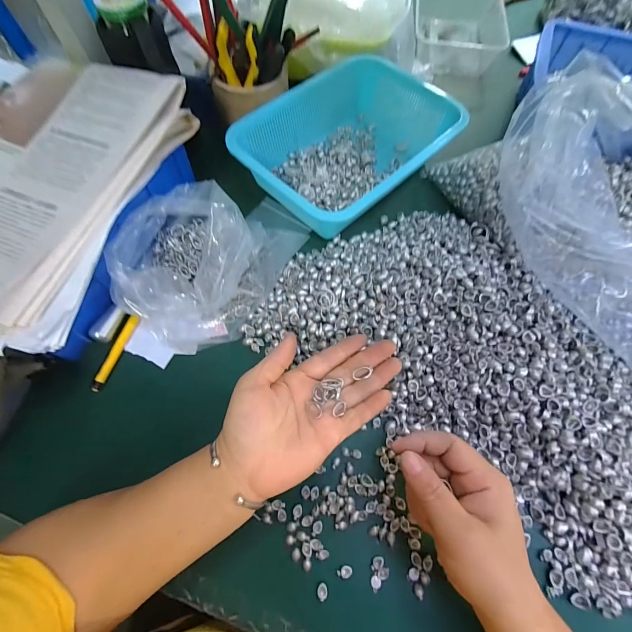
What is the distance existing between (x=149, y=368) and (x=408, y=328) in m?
0.274

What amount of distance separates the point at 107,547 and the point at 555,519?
0.352 metres

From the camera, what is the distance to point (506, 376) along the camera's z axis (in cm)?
29.9

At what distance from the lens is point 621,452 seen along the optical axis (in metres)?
0.282

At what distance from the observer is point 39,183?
0.960 ft

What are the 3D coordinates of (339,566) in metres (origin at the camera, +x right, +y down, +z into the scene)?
(0.019, 0.207, 0.268)

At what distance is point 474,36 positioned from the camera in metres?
0.616

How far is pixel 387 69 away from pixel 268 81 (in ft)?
0.566

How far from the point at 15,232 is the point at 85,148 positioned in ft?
0.326

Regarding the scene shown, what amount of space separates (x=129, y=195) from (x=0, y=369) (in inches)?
7.32

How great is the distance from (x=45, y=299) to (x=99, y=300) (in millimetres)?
88

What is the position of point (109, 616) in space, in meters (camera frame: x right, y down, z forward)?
(-0.134, 0.195, 0.209)

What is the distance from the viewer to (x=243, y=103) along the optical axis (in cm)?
40.1

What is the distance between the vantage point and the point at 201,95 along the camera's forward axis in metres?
0.454

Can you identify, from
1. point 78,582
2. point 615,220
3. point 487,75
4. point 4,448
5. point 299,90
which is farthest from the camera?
point 487,75

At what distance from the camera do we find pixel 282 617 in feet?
0.839

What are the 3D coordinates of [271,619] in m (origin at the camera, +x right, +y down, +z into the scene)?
(-0.035, 0.239, 0.255)

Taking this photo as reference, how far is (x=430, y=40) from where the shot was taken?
598 millimetres

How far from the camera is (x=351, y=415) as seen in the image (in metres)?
0.255

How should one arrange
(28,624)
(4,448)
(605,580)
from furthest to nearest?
(4,448) → (605,580) → (28,624)

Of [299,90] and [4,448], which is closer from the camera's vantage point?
[4,448]

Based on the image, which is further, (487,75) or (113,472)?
(487,75)
